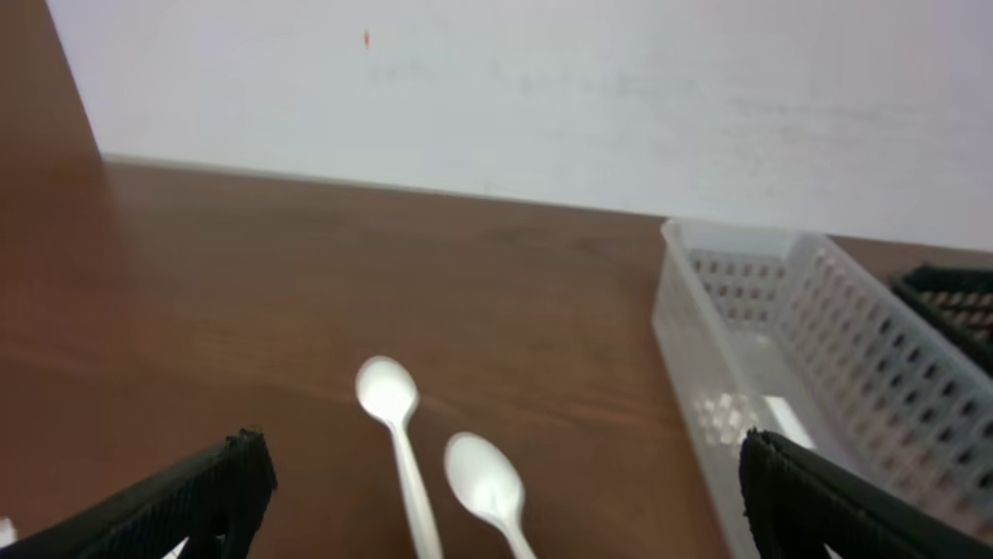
How far across, left or right, is the black basket located at (x=947, y=292) from the jaws? Use millimeters. Answer: right by 317
What move in the plane perpendicular to the gripper's axis makes the tool tip face the white spoon located at (x=484, y=480) head-on? Use millimeters. Answer: left by 8 / down by 150
how much left or right till im lined up with the white basket located at (x=804, y=359)
Use millimeters. Answer: right by 227
depth from camera for the white spoon located at (x=484, y=480)
Use millimeters. Leave out the unit. Answer: 279
I want to know how far the white basket located at (x=804, y=359) is from the camera. Use millimeters. Leave out the unit. Answer: 373
